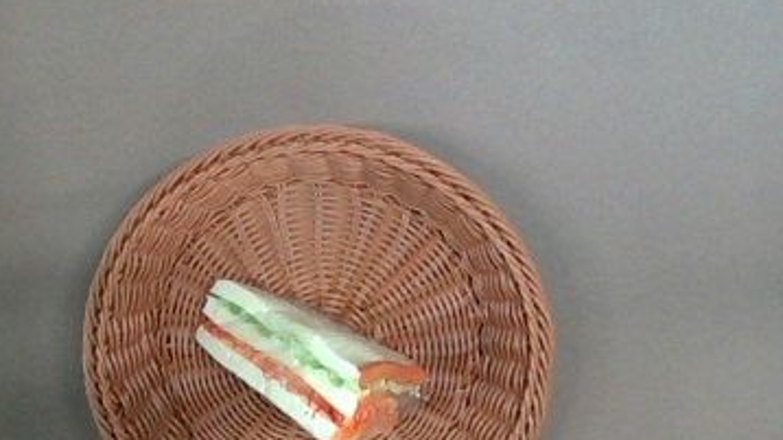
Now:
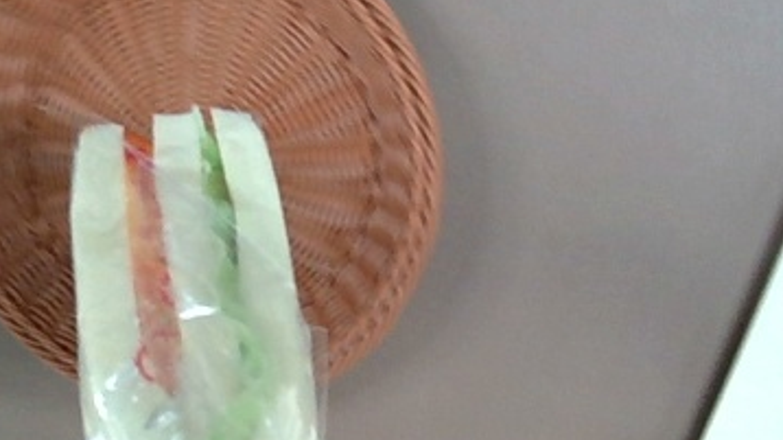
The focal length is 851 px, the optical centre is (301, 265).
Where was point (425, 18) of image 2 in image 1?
[469, 159]
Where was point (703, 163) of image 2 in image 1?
[739, 193]
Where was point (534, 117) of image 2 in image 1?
[588, 205]
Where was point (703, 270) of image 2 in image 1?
[772, 278]
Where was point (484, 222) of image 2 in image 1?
[576, 304]
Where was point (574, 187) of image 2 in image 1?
[641, 249]
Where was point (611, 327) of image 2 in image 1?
[714, 352]
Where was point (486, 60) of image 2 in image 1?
[532, 174]
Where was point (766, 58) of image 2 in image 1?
[757, 94]
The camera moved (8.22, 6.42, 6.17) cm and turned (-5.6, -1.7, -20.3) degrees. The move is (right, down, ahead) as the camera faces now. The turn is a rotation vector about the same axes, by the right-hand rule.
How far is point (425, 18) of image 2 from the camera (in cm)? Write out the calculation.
In image 1: (469, 159)
Lens distortion: small
Without the rotation = (469, 159) rotated by (5.6, 1.7, 20.3) degrees = (539, 145)
Parallax in y = 145 - 18 = 127 px
Pixels from centre = 145 - 265 = -120 px
Depth = (focal length · move down - pixels from centre · move ahead) / parallax = (851 · 6.42 - (-120) · 6.17) / 127 = (5463.42 - (-740.4)) / 127 = 6203.82 / 127 = 48.8 cm
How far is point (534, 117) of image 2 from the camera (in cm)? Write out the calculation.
In image 1: (588, 205)
Lens distortion: small
Without the rotation = (588, 205) rotated by (5.6, 1.7, 20.3) degrees = (635, 231)
Parallax in y = 231 - 117 = 114 px
Pixels from centre = 231 - 265 = -34 px
Depth = (focal length · move down - pixels from centre · move ahead) / parallax = (851 · 6.42 - (-34) · 6.17) / 114 = (5463.42 - (-209.78)) / 114 = 5673.2 / 114 = 49.8 cm
